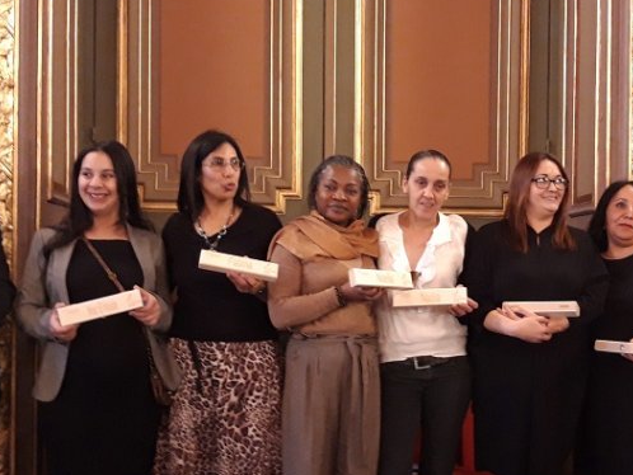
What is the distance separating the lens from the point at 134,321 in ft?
10.3

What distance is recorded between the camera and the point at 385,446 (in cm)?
315

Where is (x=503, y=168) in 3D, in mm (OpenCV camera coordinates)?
(824, -304, 4452)

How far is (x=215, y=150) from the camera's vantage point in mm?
3182

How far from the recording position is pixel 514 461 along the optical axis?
3115mm

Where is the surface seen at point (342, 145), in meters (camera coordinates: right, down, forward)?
(0.12, -0.40, 4.44)

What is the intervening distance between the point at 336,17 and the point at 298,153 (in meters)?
0.61

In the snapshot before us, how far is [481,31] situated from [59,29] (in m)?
1.83

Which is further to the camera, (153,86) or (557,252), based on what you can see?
(153,86)

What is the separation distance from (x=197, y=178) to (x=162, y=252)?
0.26 meters

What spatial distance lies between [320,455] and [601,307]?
0.98 metres

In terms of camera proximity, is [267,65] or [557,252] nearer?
[557,252]

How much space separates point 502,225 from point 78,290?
1327 mm

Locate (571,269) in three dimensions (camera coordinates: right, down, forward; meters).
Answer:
(0.79, 0.10, 3.12)

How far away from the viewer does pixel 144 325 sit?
3.16 m

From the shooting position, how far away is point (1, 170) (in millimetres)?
3487

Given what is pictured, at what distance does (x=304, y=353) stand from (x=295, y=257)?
0.29 metres

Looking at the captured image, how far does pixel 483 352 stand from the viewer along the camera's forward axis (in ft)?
10.4

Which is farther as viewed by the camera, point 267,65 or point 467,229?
point 267,65

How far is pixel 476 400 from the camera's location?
3207 millimetres

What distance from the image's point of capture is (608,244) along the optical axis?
10.9 ft
